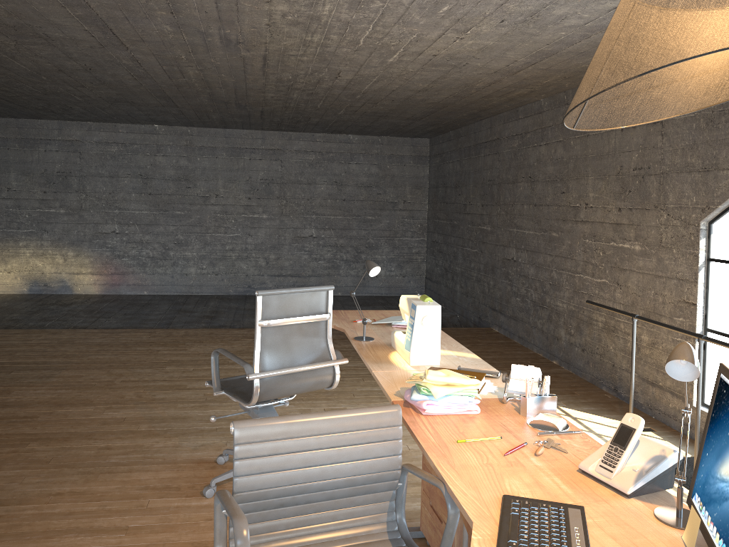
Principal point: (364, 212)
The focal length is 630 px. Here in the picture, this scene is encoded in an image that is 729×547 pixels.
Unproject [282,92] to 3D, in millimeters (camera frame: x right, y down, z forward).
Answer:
(-818, -1205, 6303)

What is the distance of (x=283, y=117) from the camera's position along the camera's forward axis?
8278 mm

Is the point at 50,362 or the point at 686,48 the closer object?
the point at 686,48

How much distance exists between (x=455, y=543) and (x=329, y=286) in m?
1.31

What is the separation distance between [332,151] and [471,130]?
103 inches

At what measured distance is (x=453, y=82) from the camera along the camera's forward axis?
18.1ft

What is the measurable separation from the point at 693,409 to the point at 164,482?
126 inches

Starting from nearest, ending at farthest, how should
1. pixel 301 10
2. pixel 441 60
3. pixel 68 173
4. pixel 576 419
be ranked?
pixel 301 10, pixel 576 419, pixel 441 60, pixel 68 173

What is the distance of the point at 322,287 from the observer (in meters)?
3.14

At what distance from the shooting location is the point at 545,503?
1.48 meters

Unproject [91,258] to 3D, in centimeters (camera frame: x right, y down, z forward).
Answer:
(-412, 70, 949)

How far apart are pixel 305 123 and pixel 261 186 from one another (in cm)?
158

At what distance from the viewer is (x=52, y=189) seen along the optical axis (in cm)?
938

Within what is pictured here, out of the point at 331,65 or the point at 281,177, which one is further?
the point at 281,177

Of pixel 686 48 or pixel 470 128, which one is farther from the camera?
pixel 470 128

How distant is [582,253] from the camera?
5392 millimetres

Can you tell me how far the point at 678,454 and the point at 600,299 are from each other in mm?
3675

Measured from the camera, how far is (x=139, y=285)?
9619 mm

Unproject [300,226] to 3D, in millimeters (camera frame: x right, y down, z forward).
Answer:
(-1016, 230, 10016)

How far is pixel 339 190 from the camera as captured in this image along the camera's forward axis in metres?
10.1

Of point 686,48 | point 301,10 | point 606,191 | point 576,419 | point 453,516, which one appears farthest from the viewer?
point 606,191

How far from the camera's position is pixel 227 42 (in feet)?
14.3

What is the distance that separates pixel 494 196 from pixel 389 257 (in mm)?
3186
